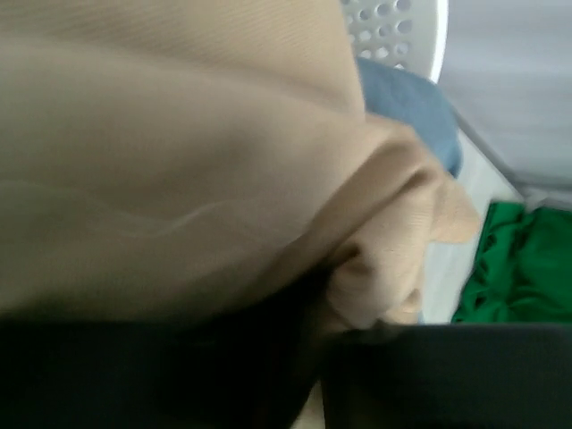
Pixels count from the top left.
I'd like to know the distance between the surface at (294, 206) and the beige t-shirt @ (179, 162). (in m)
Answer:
Approx. 0.023m
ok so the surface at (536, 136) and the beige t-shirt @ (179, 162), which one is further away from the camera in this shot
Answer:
The surface at (536, 136)
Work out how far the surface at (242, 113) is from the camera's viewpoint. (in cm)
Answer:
Approx. 6.5cm
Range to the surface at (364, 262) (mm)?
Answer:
Approx. 70mm
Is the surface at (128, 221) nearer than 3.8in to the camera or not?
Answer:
Yep
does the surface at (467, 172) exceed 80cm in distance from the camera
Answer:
Nope
